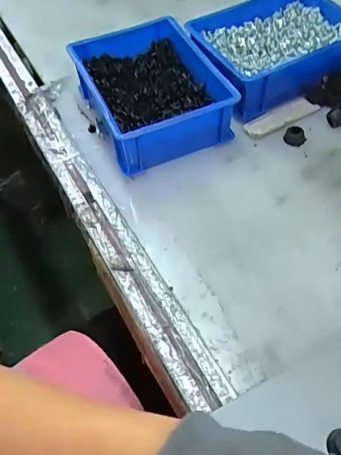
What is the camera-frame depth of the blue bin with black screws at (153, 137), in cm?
53.7
